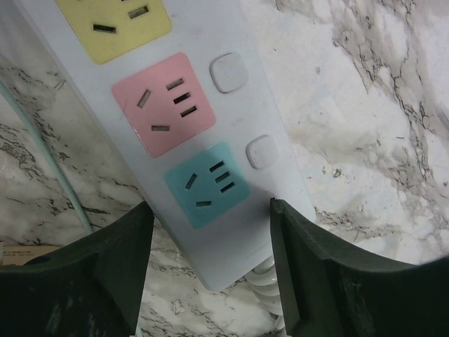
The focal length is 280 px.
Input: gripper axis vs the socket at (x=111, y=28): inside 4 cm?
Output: No.
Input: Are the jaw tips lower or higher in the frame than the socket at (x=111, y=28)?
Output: Lower.
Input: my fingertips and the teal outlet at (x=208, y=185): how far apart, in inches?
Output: 0.9
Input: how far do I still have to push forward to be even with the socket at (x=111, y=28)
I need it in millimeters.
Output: 23
